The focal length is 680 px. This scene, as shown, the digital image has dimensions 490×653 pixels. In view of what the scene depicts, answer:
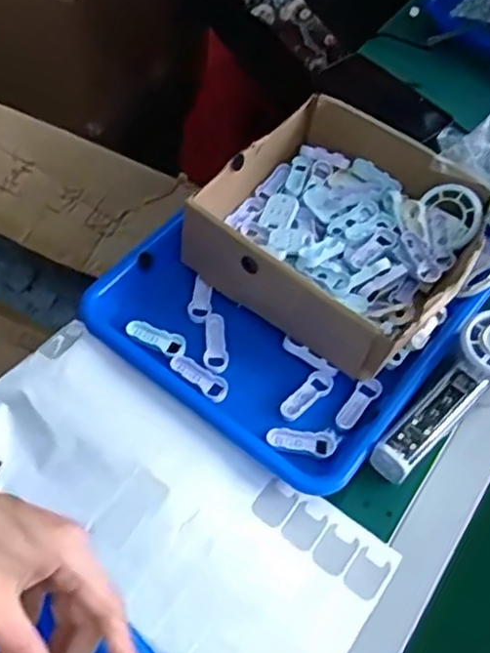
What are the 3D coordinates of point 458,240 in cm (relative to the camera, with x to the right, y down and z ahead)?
(18.2, -7.3, 59.1)

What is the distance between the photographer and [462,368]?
524mm

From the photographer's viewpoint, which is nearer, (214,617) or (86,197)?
(214,617)

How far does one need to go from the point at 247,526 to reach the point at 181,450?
0.243 ft

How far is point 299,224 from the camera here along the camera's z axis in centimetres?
62.0

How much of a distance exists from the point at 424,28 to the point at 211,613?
0.753m

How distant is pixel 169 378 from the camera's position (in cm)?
51.7

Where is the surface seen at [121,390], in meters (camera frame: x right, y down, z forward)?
(-0.097, 0.051, 0.527)

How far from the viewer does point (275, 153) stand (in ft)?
2.204

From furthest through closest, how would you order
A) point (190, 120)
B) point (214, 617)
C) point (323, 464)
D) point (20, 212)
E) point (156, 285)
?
1. point (190, 120)
2. point (20, 212)
3. point (156, 285)
4. point (323, 464)
5. point (214, 617)

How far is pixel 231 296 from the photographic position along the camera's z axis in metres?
0.575

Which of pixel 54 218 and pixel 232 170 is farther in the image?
pixel 54 218

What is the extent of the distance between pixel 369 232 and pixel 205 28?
85.0 centimetres

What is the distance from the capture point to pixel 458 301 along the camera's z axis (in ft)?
1.918

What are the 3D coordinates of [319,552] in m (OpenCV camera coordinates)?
(0.053, 0.161, 0.480)

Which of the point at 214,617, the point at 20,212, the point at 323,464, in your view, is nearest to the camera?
the point at 214,617

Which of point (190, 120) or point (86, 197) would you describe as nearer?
point (86, 197)

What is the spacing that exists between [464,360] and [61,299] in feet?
2.356

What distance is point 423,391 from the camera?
52.5 centimetres

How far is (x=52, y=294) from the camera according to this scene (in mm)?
1075

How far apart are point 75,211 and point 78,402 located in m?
0.512

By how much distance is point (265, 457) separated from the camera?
19.03 inches

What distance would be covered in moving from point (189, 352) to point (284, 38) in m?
0.682
